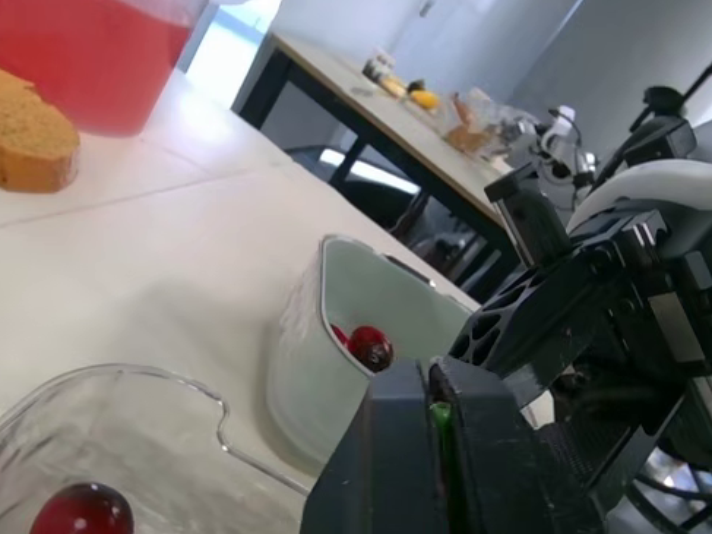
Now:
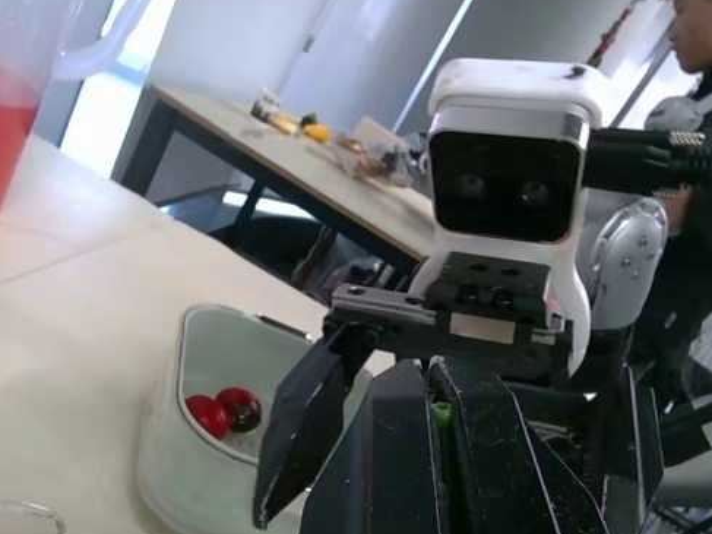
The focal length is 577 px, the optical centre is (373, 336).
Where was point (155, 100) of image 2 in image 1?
[274, 48]
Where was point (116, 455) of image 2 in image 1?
[246, 368]
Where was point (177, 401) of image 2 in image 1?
[321, 320]
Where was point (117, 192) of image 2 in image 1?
[243, 127]
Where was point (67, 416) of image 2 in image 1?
[203, 324]
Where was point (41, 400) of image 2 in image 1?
[180, 306]
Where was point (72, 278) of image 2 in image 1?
[204, 201]
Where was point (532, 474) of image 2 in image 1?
on the gripper
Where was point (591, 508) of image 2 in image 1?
on the gripper
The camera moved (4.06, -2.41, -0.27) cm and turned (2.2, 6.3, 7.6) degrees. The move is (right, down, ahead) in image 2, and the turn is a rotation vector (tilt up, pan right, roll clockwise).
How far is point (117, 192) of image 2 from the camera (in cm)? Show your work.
Match in image 1: (243, 127)
Lens distortion: small
Without the rotation = (243, 127) rotated by (-2.2, -6.3, -7.6) degrees = (151, 169)
Disparity in x = 151 - 117 = 34 px
Pixels from centre = 151 - 373 = -222 px
Depth = (focal length × move right - pixels from centre × move ahead) / disparity = (577 × 4.06 - (-222) × (-0.27)) / 34 = (2342.62 - 59.94) / 34 = 2282.68 / 34 = 67.1 cm
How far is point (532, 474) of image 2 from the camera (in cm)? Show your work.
Match in image 1: it moves with the camera, so can't triangulate
Depth ≈ 6.4 cm
